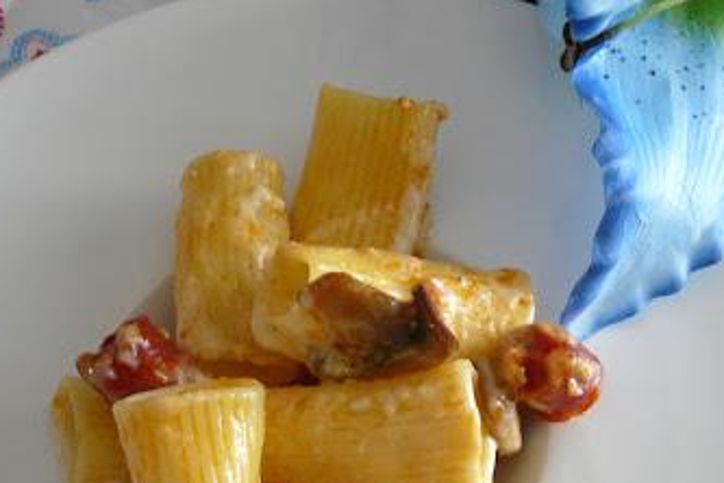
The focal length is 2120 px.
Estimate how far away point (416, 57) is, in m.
0.517
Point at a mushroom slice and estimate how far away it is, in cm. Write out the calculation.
Position in the image: (375, 329)
Edge pixels: (298, 305), (457, 344)
Size in the image = √((457 − 298)² + (344 − 305)²) = 164 px
Actual size ≈ 3.5 cm
Depth = focal length × actual size ÷ size in the image = 2120 × 3.5 ÷ 164 = 45.2 cm
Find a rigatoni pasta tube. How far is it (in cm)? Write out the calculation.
Position in the image: (398, 279)
Edge pixels: (259, 292), (531, 299)
Size in the image = √((531 − 259)² + (299 − 292)²) = 272 px
Actual size ≈ 6.0 cm
Depth = focal length × actual size ÷ size in the image = 2120 × 6.0 ÷ 272 = 46.8 cm
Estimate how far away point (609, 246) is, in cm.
46.8
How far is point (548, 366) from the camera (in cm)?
46.0
